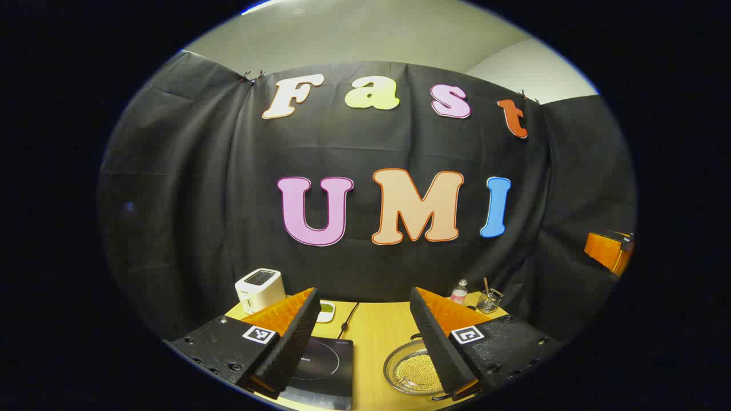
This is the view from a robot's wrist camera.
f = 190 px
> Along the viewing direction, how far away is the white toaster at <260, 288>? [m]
0.493 meters
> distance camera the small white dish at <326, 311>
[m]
0.593 meters
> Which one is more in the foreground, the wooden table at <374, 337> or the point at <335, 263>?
the wooden table at <374, 337>
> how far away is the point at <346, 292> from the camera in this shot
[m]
0.679 meters
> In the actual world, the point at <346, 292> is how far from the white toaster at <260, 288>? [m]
0.348 meters
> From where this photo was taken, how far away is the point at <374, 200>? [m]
0.647 meters
